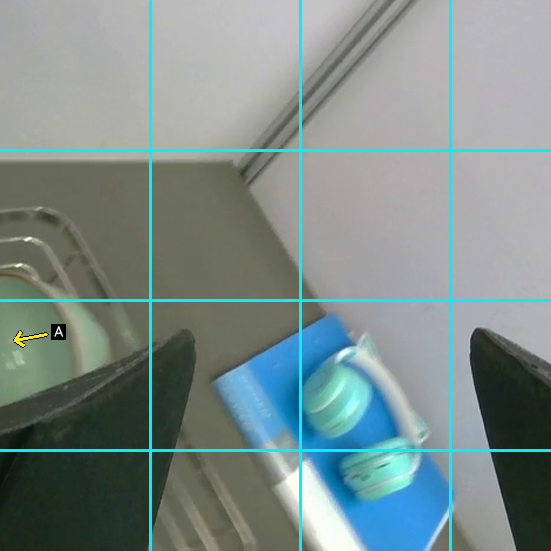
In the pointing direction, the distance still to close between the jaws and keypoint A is 8.2cm.
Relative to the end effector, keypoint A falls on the left.
